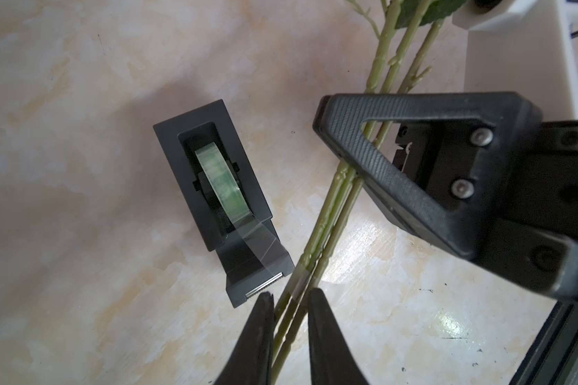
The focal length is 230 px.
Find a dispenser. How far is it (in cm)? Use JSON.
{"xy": [172, 142], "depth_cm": 13.7}
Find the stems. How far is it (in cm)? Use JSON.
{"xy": [327, 204], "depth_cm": 9.7}
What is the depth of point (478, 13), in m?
0.118
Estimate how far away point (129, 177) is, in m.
0.179
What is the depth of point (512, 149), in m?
0.093
